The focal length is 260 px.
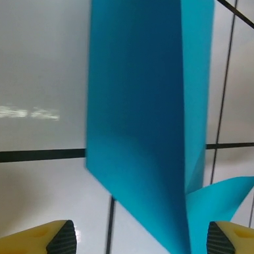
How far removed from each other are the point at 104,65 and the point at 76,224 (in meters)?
0.072

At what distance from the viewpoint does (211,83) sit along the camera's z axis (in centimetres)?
17.9

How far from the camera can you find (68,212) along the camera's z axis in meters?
0.113

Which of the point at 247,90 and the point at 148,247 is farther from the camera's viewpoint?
the point at 247,90

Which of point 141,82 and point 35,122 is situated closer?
point 35,122

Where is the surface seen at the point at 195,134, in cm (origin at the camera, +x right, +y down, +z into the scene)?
(4.4, 0.4, 16.5)

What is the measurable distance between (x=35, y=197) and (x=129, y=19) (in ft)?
0.287

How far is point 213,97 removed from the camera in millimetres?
184

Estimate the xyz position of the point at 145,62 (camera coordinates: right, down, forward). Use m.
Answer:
(0.009, -0.032, 0.130)

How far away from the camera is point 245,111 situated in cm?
22.3

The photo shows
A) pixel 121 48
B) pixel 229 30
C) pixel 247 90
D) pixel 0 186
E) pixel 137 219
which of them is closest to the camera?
pixel 0 186

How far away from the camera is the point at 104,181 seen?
0.123 metres

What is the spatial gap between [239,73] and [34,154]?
174 millimetres

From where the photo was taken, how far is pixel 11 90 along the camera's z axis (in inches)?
3.59

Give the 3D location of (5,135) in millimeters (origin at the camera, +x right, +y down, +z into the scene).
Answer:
(-42, 3, 91)

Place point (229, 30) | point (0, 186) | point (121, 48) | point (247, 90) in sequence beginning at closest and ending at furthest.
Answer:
point (0, 186), point (121, 48), point (229, 30), point (247, 90)

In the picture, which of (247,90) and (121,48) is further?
(247,90)

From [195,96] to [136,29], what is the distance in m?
0.060

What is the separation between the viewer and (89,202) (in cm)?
12.0

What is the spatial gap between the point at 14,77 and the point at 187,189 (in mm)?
122

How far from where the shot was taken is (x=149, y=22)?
0.423 ft

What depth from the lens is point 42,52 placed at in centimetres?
9.7
